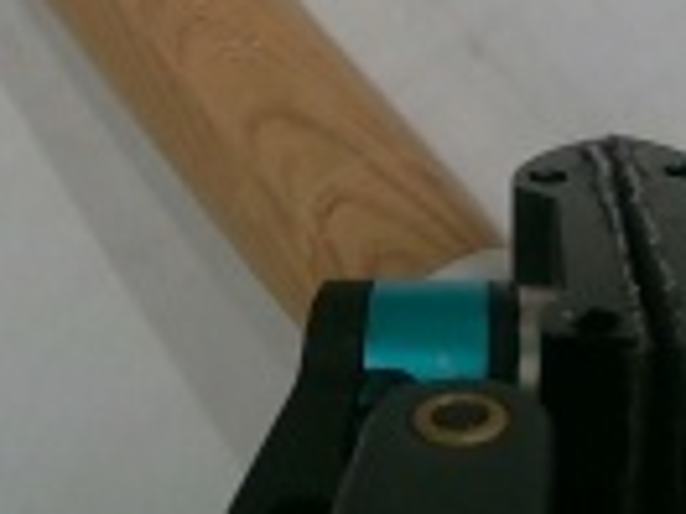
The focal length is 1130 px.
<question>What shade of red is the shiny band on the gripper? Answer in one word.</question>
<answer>Teal</answer>
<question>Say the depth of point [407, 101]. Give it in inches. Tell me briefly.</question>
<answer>Depth: 5.4 in.</answer>
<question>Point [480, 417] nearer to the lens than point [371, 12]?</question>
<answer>yep</answer>
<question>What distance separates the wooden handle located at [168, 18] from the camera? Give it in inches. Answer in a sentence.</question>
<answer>The depth is 4.5 in.</answer>
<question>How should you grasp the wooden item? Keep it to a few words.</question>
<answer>Close the jaws across its width.</answer>
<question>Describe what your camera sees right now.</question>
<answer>A long wooden piece with visible grain runs diagonally across a pale, whitish surface. In the lower right are black gripper parts, with a shiny teal band and a brass-coloured ring on them. The picture is rather blurry.</answer>
